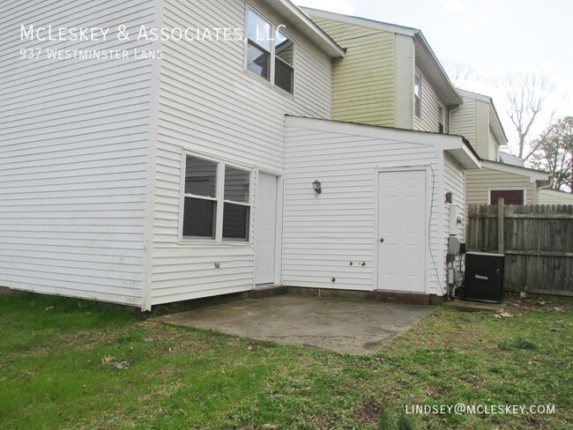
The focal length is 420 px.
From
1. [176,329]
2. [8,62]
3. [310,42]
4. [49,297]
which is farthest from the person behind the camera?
[310,42]

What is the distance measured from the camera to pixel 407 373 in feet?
12.0

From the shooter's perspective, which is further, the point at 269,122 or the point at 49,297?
the point at 269,122

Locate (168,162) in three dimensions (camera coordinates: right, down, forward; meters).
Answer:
(-1.67, -0.74, 5.98)

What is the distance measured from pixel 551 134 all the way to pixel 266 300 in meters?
31.5

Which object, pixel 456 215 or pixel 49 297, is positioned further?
pixel 456 215

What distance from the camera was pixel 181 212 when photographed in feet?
20.3

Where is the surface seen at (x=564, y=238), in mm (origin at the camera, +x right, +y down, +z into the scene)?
(5493, 461, 8328)

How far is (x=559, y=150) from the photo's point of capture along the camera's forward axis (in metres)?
30.3

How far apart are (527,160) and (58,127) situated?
33566 millimetres

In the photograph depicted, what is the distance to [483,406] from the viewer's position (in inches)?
120

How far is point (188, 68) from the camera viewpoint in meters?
6.40

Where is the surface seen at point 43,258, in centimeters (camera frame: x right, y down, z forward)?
(-400, 72, 695)

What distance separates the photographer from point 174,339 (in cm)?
471

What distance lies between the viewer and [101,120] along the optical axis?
20.8 ft

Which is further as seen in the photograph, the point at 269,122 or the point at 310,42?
the point at 310,42

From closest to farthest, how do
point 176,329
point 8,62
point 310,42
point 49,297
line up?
point 176,329
point 49,297
point 8,62
point 310,42

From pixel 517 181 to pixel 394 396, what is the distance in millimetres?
11857

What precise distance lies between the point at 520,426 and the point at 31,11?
919 centimetres

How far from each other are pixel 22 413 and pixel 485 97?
53.8 feet

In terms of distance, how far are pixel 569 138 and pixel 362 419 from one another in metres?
34.0

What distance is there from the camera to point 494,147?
18.9 meters

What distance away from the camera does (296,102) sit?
31.1 ft
